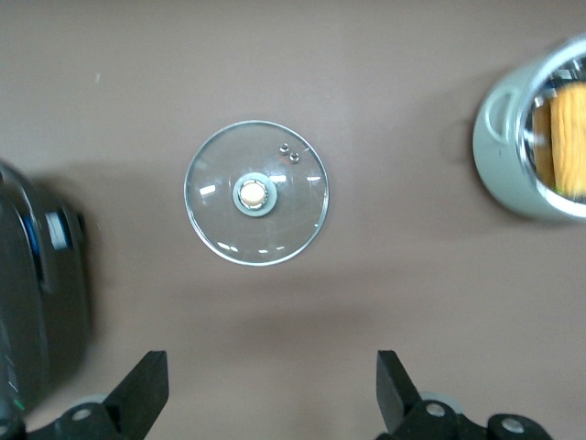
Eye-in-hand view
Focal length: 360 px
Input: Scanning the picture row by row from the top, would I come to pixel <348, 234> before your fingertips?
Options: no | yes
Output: yes
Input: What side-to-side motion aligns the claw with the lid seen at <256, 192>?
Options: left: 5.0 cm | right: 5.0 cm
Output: left: 5.0 cm
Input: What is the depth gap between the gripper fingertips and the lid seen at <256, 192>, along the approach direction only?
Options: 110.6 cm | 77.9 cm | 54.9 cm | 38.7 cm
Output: 38.7 cm
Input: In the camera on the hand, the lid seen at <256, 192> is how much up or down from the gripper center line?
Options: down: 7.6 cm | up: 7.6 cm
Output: up: 7.6 cm
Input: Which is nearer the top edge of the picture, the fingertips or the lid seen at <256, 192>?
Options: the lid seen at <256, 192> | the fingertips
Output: the lid seen at <256, 192>
